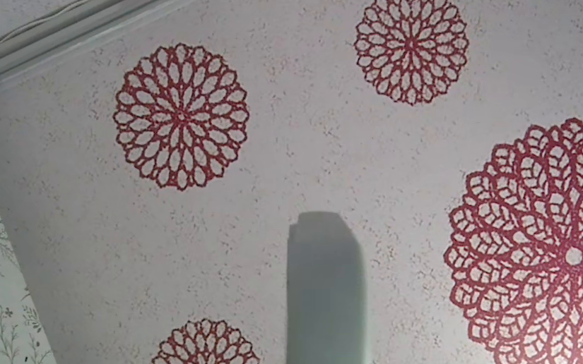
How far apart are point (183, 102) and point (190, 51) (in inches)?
2.93

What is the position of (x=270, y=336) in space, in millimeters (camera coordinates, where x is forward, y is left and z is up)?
(703, 33, -222)

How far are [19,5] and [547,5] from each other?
29.88 inches

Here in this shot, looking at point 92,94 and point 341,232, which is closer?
point 341,232

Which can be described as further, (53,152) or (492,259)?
(53,152)

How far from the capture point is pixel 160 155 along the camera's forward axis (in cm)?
75.6

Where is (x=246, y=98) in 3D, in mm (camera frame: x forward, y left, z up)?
(756, 67, 114)

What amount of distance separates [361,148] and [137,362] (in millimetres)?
458

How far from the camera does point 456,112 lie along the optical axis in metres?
0.724

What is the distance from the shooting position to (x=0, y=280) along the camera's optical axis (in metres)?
0.623

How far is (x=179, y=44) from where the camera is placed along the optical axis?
77.6 cm

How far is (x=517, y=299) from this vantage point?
2.223ft

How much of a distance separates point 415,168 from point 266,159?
22.5cm

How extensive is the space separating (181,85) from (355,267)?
740 mm

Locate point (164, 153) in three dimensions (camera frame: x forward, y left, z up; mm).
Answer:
(756, 194, 36)

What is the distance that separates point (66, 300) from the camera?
73.5cm

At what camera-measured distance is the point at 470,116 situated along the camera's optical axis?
72.1 centimetres

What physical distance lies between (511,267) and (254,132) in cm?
43.4

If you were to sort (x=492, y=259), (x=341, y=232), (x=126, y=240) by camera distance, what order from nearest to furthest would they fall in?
(x=341, y=232), (x=492, y=259), (x=126, y=240)

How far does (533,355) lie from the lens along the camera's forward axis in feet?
2.178

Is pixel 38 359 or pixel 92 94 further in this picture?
pixel 92 94

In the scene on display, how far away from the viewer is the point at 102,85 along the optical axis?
778mm

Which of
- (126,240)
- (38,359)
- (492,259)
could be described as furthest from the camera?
(126,240)
